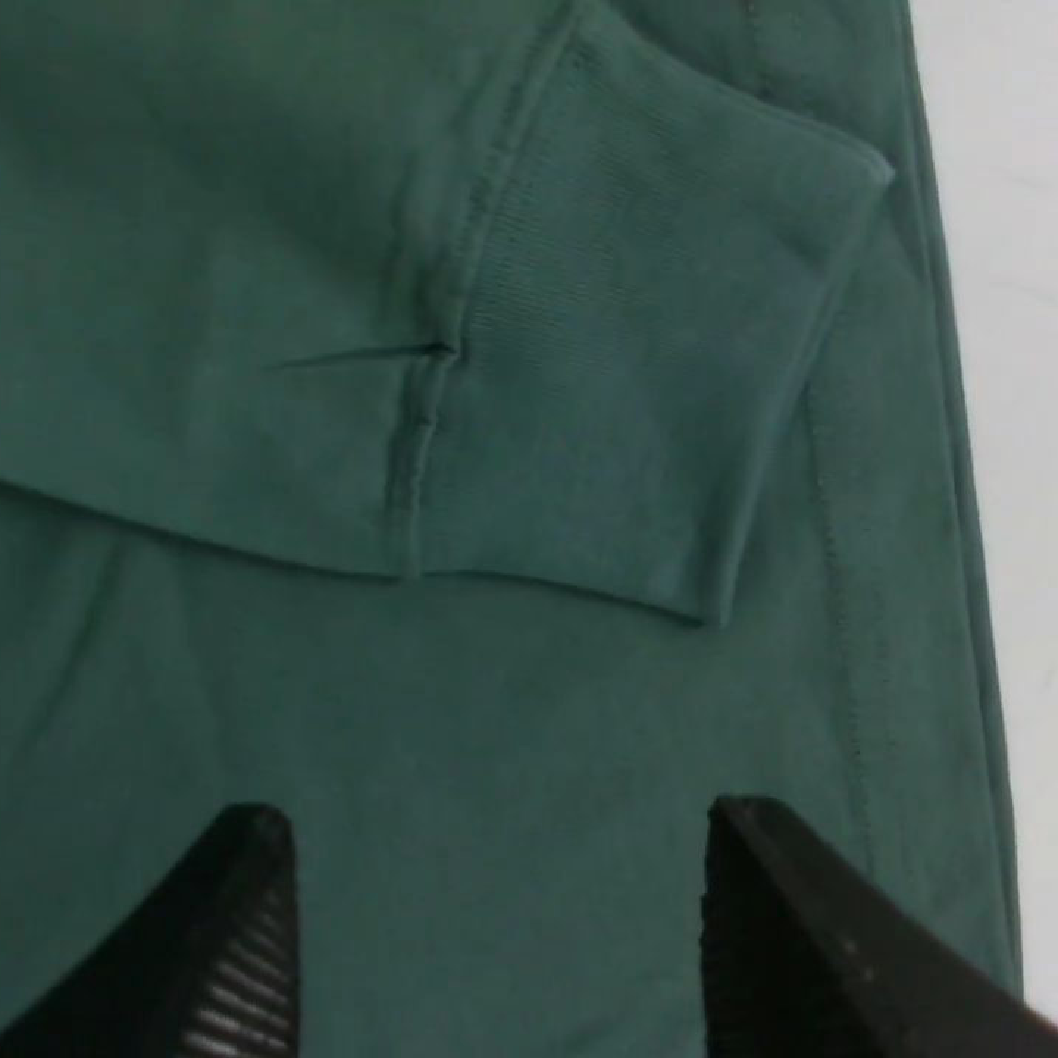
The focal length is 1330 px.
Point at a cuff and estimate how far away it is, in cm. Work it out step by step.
Location: (689, 200)
Edges: (547, 581), (730, 89)
Size in the image = √((730 - 547)² + (581 - 89)²) = 525 px
True size ≈ 8.9 cm
Distance = focal length × true size / size in the image = 1330 × 8.9 / 525 = 22.5 cm
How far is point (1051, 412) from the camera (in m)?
0.22
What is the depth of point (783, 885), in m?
0.10
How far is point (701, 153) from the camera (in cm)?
22.1
